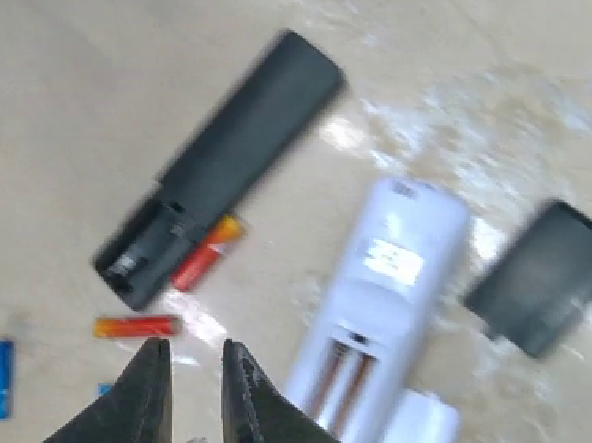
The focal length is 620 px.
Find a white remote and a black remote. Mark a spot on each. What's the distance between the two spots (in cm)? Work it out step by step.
White remote: pixel (374, 309), depth ≈ 25.6 cm
Black remote: pixel (224, 167), depth ≈ 29.0 cm
Offset across the image ≈ 8.9 cm
Depth offset = 29.0 - 25.6 = 3.4 cm
Distance = sqrt(offset across the image^2 + depth offset^2) = sqrt(8.9^2 + 3.4^2) = 9.5 cm
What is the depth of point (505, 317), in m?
0.255
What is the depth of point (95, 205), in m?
0.325
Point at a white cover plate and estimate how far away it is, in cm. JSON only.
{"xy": [417, 428], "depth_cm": 26.6}
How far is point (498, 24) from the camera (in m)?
0.263
